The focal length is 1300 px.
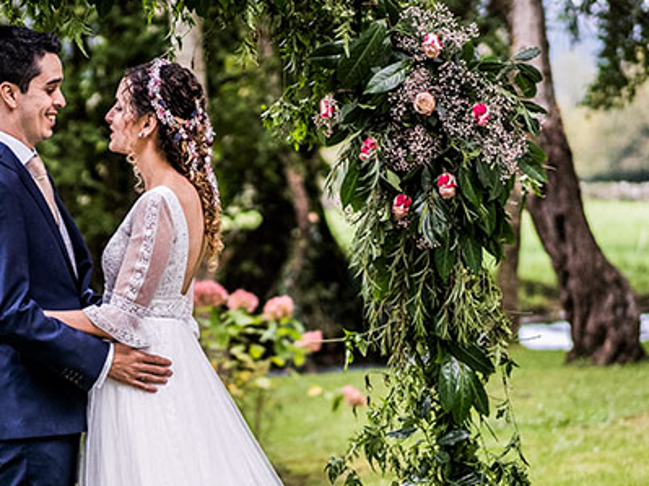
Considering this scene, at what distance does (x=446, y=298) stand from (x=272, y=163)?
44.7ft

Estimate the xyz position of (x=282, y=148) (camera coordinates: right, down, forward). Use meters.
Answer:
(-0.59, -1.28, 17.82)

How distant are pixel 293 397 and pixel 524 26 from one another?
4.63 metres

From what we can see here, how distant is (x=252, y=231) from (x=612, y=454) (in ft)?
33.9

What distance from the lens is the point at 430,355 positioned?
4.46 meters

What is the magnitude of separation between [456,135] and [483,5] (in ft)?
50.2

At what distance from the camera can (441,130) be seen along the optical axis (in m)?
4.42

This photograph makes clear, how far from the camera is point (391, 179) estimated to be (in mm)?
4408

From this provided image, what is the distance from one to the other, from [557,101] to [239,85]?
3872 mm

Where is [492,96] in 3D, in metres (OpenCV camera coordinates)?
(0.54, -0.48, 4.37)

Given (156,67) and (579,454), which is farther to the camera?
(579,454)

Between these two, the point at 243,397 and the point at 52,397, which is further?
the point at 243,397

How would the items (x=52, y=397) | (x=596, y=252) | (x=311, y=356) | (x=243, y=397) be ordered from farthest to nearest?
(x=311, y=356), (x=596, y=252), (x=243, y=397), (x=52, y=397)

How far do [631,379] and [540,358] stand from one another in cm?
335

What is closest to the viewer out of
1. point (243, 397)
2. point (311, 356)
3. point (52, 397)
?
point (52, 397)

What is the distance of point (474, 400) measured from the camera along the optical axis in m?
4.40

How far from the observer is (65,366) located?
158 inches

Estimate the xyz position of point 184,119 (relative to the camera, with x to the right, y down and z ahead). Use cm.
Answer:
(-46, -41, 430)

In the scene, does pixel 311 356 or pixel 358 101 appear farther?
pixel 311 356

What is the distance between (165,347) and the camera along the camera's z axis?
4280 mm

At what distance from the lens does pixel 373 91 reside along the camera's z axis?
14.4 ft

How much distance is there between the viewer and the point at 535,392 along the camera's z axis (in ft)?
41.6

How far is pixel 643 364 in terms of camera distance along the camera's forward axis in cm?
1405
